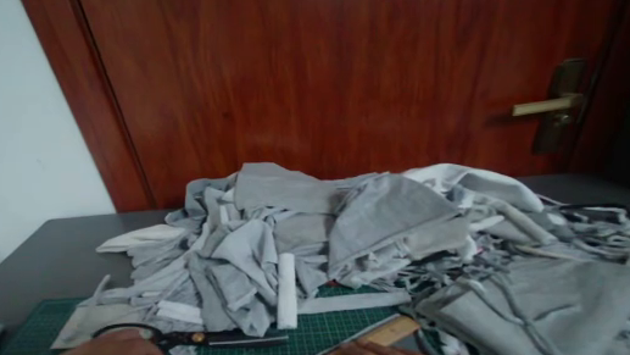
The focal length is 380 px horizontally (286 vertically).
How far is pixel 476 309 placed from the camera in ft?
1.330

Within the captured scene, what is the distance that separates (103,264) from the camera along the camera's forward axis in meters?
0.568

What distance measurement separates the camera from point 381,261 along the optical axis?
1.671 ft

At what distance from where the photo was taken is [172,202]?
821 millimetres

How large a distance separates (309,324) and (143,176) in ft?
1.773

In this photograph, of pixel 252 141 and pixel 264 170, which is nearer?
pixel 264 170

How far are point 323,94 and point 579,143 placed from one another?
52.4 cm

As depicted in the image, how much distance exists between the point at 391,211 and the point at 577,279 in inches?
8.44

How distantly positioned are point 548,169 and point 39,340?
99.5 centimetres

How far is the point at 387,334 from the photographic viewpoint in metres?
0.418

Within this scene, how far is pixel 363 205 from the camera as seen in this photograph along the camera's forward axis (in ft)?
1.809

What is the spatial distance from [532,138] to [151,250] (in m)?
0.795

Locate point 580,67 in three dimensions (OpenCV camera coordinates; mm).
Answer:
(461, -254, 805)

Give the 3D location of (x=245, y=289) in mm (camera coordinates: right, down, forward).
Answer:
(-85, 182, 444)

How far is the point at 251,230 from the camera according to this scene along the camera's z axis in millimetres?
528

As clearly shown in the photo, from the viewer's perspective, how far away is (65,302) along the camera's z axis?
0.459 metres

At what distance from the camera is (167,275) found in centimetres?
49.2

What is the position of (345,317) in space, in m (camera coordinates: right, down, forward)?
(0.034, 0.224, 0.454)

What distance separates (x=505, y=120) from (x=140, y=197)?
2.543 feet
